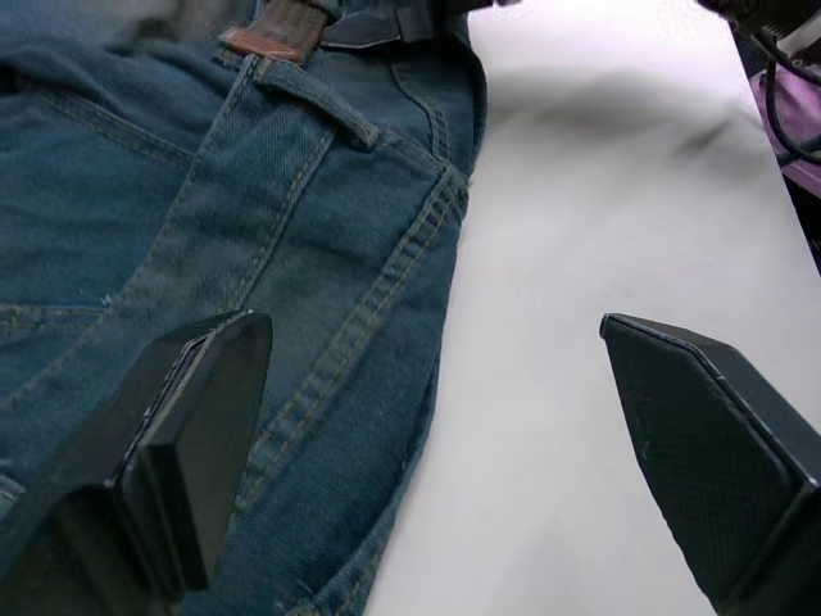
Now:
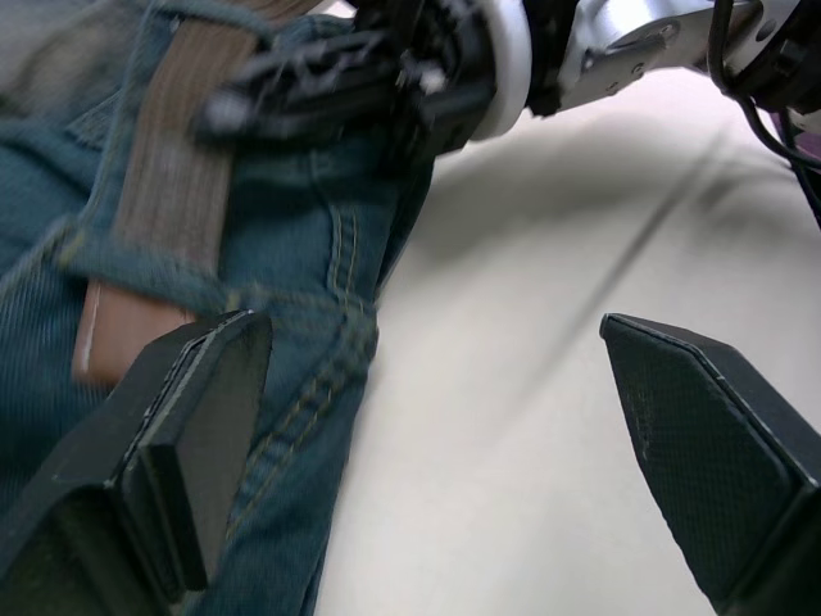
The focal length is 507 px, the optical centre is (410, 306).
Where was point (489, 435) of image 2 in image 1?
[495, 395]
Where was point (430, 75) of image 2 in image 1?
moved
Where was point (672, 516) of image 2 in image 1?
on the gripper
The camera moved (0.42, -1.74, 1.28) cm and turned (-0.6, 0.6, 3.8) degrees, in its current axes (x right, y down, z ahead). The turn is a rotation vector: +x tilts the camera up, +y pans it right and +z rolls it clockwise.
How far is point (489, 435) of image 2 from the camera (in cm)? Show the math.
Match in image 1: (495, 395)
Lens distortion: small
Corrected for the turn = (495, 395) rotated by (0.6, -0.6, -3.8) degrees = (495, 384)
Parallax in y = 384 - 435 = -51 px
Pixels from centre = 384 - 306 = 78 px
Depth = (focal length · move down - pixels from centre · move ahead) / parallax = (507 · (-1.74) - 78 · 1.28) / (-51) = (-882.18 - 99.84) / (-51) = -982.02 / (-51) = 19.3 cm
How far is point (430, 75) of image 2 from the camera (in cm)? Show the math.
Match in image 1: it moved, so can't triangulate
Depth ≈ 17.4 cm
